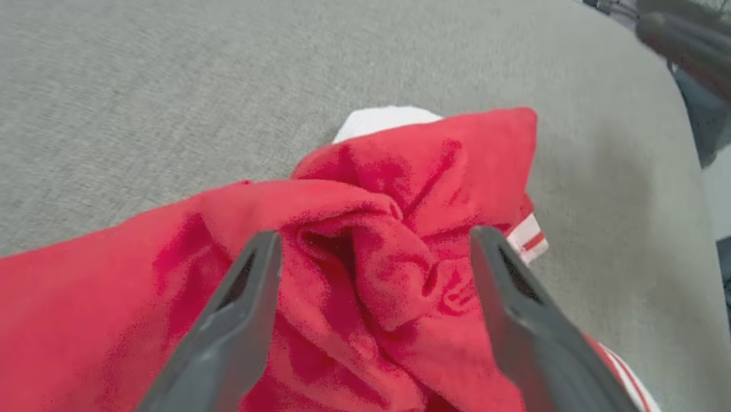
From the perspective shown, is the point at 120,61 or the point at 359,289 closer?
the point at 359,289

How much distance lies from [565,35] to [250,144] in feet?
0.844

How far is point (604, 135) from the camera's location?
29.0 centimetres

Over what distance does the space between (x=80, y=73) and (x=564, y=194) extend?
25.3 cm

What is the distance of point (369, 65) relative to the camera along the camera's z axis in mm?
264

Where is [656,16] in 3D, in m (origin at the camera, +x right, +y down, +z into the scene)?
(0.137, -0.089, 0.211)

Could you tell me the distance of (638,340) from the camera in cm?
22.9

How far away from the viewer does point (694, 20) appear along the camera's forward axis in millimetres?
201

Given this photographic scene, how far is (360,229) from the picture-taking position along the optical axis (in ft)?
0.512

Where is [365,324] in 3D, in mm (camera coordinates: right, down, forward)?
(0, 39, 158)

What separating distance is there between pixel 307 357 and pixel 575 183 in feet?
0.600

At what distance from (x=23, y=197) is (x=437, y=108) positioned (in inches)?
7.68

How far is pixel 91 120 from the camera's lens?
0.210m

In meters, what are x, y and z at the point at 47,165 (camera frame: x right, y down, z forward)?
(-0.131, -0.017, 0.196)

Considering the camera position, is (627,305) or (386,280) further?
(627,305)

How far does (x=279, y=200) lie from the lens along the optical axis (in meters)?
0.146

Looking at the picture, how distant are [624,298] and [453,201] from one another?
0.419 ft

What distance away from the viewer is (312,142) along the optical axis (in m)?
0.227

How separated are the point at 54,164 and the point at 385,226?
0.472 feet

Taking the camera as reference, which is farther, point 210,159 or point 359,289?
point 210,159

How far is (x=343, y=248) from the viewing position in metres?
0.165
